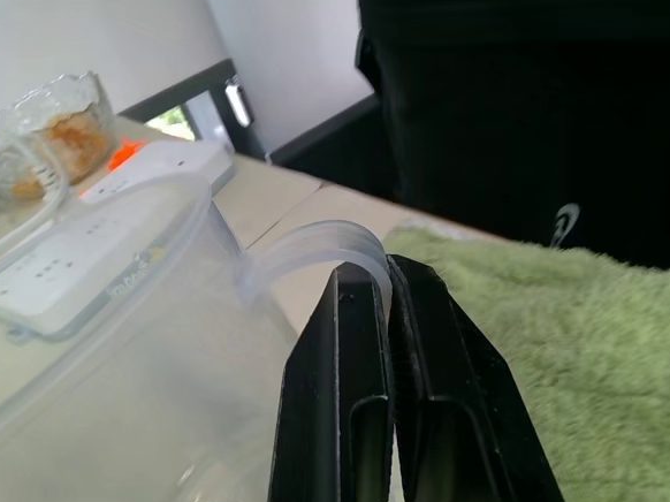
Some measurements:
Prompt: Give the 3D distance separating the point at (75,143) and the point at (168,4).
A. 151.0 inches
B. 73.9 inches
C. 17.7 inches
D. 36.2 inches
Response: C

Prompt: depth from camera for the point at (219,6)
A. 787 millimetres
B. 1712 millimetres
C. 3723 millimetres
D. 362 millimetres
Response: A

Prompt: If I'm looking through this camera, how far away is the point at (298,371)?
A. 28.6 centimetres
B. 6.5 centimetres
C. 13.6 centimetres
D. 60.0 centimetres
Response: B

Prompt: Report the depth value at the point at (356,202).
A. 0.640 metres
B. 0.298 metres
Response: B

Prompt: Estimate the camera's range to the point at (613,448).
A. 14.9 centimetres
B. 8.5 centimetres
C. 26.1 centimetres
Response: B

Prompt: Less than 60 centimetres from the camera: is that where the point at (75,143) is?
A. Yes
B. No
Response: A

